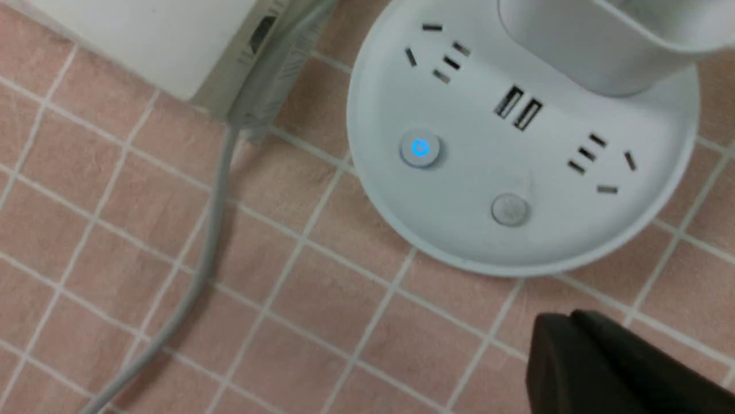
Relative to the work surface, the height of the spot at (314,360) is 0 centimeters.
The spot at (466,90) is 3 centimeters above the work surface.
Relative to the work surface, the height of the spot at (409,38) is 3 centimeters.
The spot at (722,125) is 0 centimeters above the work surface.
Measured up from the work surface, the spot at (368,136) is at 3 centimeters.
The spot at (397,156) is 3 centimeters above the work surface.
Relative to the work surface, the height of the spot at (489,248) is 3 centimeters.
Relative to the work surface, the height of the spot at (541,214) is 3 centimeters.
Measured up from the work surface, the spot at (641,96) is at 3 centimeters.
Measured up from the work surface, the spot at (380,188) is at 3 centimeters.
